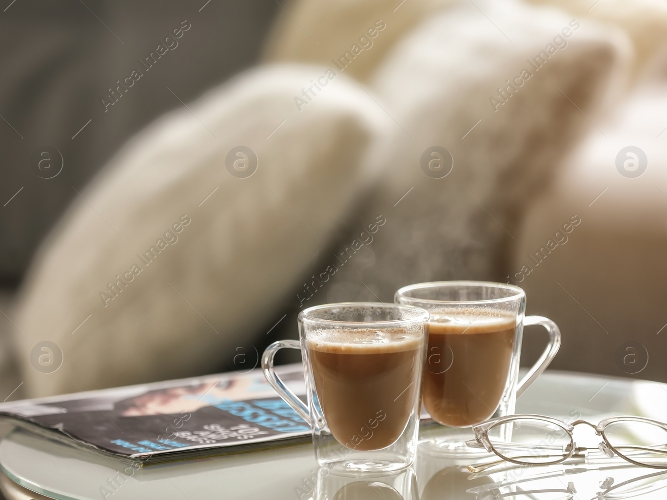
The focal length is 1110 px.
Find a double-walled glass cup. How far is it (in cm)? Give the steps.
Position in the image: (360, 383)
Edge pixels: (353, 303), (366, 473)
Apparent size = sqrt((366 - 353)^2 + (473 - 303)^2) = 170 px
Actual size: about 9.8 cm
Distance from the camera = focal length * actual size / apparent size = 1110 * 9.8 / 170 = 64.0 cm
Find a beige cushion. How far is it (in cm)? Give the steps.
Position in the image: (200, 231)
Edge pixels: (28, 381), (362, 91)
Apparent size = sqrt((362 - 28)^2 + (381 - 91)^2) = 442 px
Actual size: about 42.6 cm
Distance from the camera = focal length * actual size / apparent size = 1110 * 42.6 / 442 = 107.0 cm
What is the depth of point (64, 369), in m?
1.038
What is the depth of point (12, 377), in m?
1.111
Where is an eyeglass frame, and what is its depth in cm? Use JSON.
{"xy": [573, 448], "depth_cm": 64.9}
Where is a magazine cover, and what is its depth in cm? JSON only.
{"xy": [168, 417], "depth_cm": 73.3}
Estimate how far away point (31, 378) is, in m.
1.092
